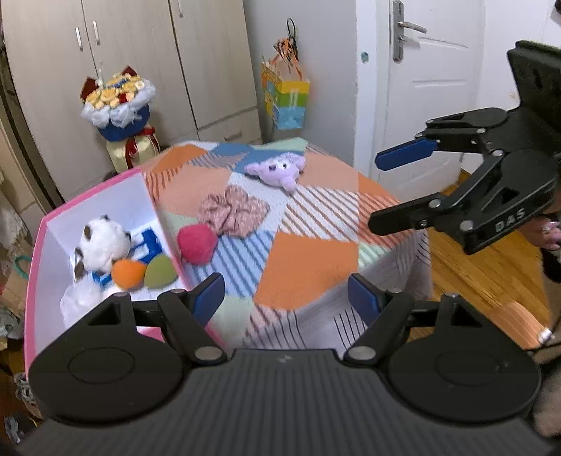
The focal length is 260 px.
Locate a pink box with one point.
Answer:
(49, 269)

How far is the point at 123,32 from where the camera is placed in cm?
67.6

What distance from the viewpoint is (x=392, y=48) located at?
2.196 ft

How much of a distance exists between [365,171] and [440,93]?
1.726ft

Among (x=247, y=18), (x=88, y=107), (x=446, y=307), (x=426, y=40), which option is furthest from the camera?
(x=247, y=18)

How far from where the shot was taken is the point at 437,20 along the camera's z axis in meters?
0.67

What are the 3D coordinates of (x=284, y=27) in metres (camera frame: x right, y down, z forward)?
(0.007, -0.736, 0.833)

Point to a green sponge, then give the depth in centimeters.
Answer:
[160,275], 31.0 centimeters

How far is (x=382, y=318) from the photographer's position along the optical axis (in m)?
0.08

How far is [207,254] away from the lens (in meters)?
0.34

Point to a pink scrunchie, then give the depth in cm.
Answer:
(233, 210), 39.1 cm

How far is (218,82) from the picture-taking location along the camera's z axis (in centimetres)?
106.3

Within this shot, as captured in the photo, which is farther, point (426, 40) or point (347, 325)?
point (426, 40)

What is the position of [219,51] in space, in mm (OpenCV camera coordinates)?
(-285, -734, 977)

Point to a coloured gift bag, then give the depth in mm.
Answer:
(286, 98), 852 mm

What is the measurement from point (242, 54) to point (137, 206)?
3.263ft

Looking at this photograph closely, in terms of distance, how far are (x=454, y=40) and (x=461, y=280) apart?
107.2 centimetres

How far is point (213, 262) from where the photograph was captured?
13.96 inches

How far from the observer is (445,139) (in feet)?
0.58

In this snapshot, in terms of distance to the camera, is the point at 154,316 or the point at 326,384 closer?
the point at 326,384

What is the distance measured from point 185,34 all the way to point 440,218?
3.771 feet

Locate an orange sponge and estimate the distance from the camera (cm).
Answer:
(128,274), 29.3 cm

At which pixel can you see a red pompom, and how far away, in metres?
(196, 244), 0.338 metres
